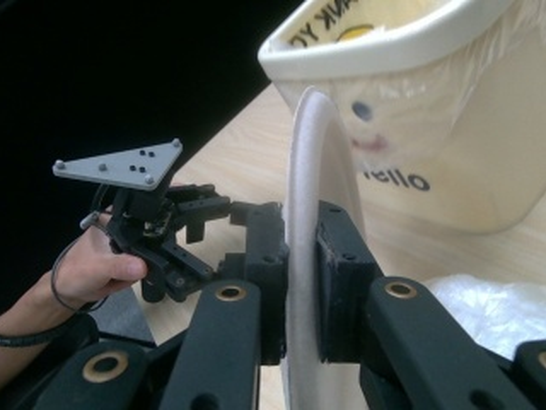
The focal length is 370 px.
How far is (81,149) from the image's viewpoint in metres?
1.172

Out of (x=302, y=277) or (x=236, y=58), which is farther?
(x=236, y=58)

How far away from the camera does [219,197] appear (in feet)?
1.130

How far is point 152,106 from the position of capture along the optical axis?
1.243 m

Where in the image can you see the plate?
(316, 161)

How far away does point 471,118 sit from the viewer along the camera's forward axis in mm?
182

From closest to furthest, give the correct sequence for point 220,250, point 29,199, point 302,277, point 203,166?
point 302,277 → point 220,250 → point 203,166 → point 29,199

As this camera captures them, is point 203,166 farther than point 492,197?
Yes

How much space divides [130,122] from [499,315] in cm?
122.9

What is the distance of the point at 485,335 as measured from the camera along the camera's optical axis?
20.1 cm

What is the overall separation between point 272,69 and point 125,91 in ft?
3.572

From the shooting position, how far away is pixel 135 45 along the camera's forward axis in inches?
45.64

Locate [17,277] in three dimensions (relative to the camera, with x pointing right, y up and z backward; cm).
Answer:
(-85.6, -24.3, -120.3)

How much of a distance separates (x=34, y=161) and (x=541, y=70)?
4.195 feet

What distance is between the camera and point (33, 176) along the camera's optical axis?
44.56 inches

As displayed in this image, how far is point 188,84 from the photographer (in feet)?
4.207

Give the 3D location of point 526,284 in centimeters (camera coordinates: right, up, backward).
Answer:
(13.9, -4.4, -20.9)

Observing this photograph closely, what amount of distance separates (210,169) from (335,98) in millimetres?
340
